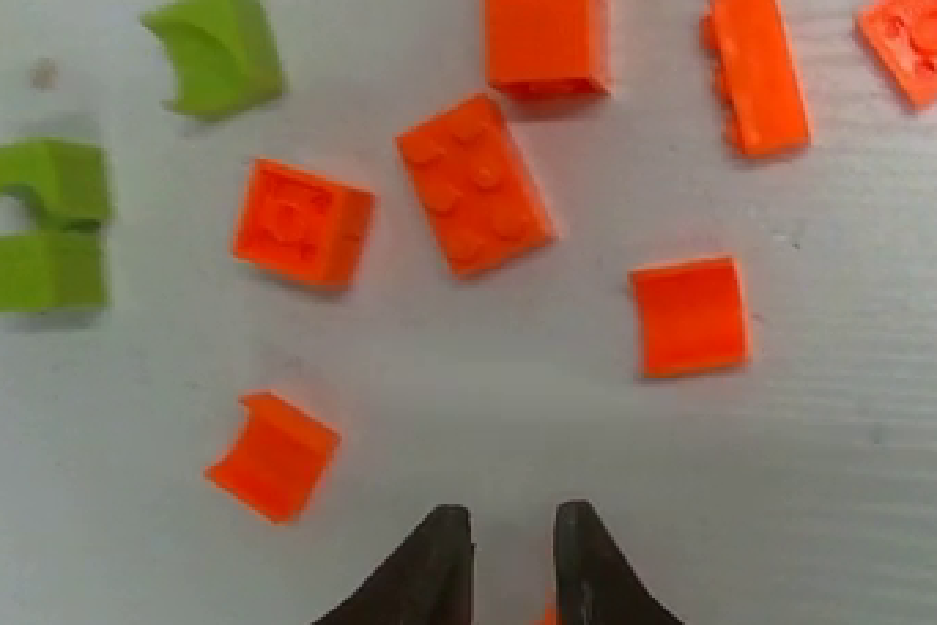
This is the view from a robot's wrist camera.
Question: After a horizontal flip of the picture, would the orange brick located at (x=305, y=226) sit further to the right or left than the orange curved lego located at (x=549, y=47)?
Answer: right

Question: Should a gripper that must stay clear of the orange brick located at (x=305, y=226) avoid moving left from the orange curved lego located at (x=549, y=47), as seen by the camera?
Answer: yes

